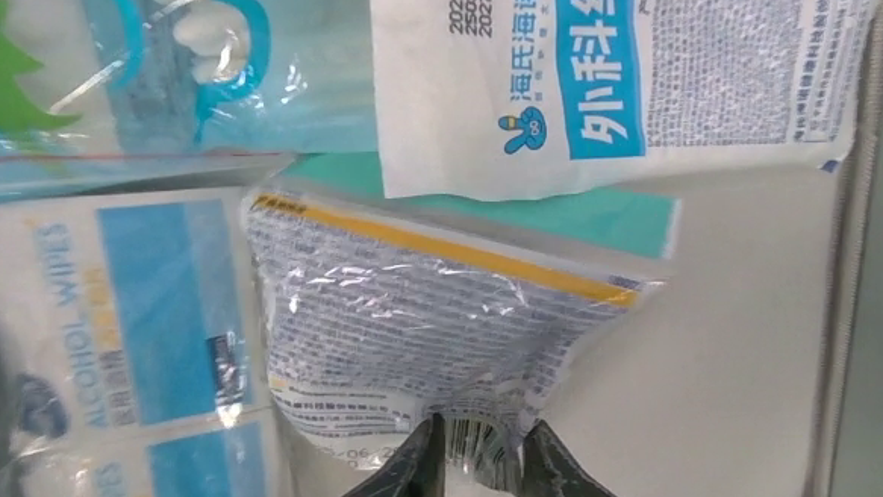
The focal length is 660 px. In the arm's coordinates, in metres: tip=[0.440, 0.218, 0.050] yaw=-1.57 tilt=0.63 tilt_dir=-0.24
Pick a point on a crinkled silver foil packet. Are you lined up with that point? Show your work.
Crinkled silver foil packet: at (420, 329)
Where the gripper would land, going straight down: (483, 432)
Gap right in the image ≈ -0.015 m
Gap up in the image ≈ 0.027 m
Image right, in the arm's axes = (cos(yaw), sin(yaw)) = (cos(-1.57), sin(-1.57)) = (0.001, -1.000)
Image up, in the arm's axes = (-sin(yaw), cos(yaw)) = (1.000, 0.001)
Move = gap right · image right + gap up · image up = -0.015 · (0.001, -1.000) + 0.027 · (1.000, 0.001) = (0.027, 0.015) m
Goal = tip + move = (0.440, 0.218) + (0.027, 0.015) = (0.467, 0.233) m
Length of the move = √(0.027² + 0.015²) = 0.031 m
Lined up (within 0.02 m)? 0.031 ≥ 0.02, so no
